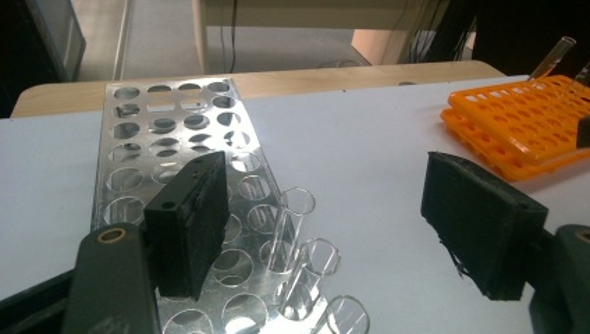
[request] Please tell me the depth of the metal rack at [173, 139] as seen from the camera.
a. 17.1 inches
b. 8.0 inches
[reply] b.
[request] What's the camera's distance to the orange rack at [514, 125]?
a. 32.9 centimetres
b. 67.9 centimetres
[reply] a.
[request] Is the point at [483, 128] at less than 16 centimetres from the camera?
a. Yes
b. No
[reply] b.
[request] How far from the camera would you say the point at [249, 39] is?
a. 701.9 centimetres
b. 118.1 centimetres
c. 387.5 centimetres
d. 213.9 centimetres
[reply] d.
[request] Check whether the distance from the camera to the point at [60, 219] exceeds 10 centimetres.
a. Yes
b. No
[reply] a.
